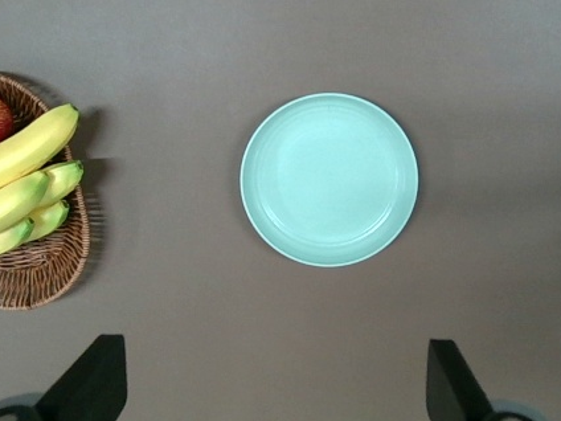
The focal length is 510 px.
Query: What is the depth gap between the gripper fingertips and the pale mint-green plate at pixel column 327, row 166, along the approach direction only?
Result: 0.433 metres
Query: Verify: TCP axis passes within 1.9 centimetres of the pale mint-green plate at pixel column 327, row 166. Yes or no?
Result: no
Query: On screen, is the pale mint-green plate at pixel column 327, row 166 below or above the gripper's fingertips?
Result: above
